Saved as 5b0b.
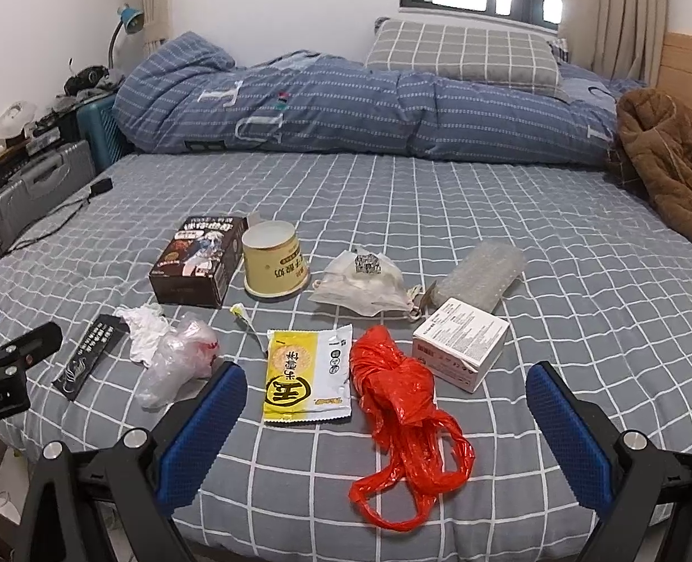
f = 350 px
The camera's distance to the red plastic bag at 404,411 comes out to 21.3 cm.
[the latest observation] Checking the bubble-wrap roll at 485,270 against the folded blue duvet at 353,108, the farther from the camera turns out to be the folded blue duvet.
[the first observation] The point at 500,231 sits 53.0 cm from the camera.
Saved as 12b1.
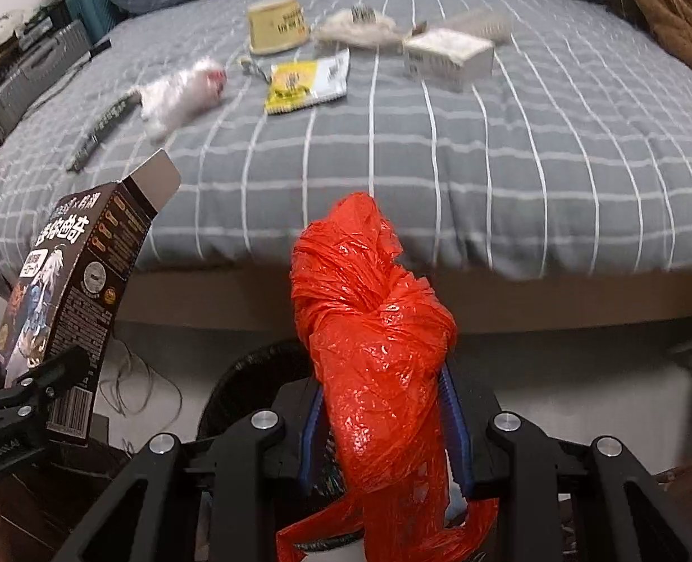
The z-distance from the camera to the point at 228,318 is 44.6 cm.
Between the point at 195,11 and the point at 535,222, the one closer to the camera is the point at 535,222.
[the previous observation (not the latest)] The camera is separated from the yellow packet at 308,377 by 31.2 cm.
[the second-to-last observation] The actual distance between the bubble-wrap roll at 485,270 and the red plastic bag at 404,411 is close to 23.2 cm.
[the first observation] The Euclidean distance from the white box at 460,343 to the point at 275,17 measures 135.3 cm.
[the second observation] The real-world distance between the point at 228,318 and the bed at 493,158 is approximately 37.1 cm.
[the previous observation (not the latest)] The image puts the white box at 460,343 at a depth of 29.0 cm.
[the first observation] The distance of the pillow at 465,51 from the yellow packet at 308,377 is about 103.3 cm.
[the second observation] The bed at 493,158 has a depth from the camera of 24.0 cm.
